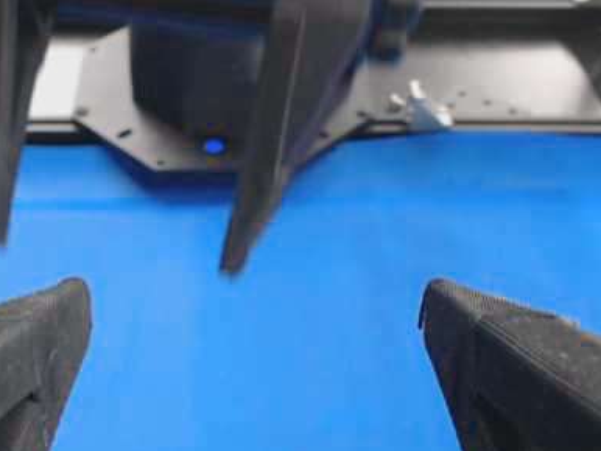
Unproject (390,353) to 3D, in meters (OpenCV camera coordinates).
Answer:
(0.049, 0.071, 0.546)

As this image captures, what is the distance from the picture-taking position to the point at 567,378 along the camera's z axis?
0.11 m

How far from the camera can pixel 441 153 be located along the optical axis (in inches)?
25.79

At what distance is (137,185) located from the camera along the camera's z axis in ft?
2.08

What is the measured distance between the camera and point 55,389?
148mm

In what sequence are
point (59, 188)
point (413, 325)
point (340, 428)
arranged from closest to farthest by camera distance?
point (340, 428) → point (413, 325) → point (59, 188)

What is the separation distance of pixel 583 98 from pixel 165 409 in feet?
1.32

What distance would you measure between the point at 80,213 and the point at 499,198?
26.7cm

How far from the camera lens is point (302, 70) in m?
0.22

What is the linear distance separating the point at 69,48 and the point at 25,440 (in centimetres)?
66.1

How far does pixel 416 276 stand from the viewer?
0.59 metres

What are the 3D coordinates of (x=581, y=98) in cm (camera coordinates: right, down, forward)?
(20.4, -9.2, 73.7)

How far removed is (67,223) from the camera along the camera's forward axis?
606mm

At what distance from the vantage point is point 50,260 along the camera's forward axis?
583mm

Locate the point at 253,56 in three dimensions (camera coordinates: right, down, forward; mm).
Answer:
(-29, -103, 611)

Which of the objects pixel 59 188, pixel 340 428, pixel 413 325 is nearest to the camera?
pixel 340 428

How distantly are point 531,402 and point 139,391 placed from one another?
1.376ft

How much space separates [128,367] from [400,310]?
0.16 metres

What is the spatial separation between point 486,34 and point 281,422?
41.3 centimetres

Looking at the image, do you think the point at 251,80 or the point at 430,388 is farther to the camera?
the point at 251,80

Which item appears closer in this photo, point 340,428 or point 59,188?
point 340,428

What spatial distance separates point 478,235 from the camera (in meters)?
0.62

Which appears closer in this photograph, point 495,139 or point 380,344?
point 380,344
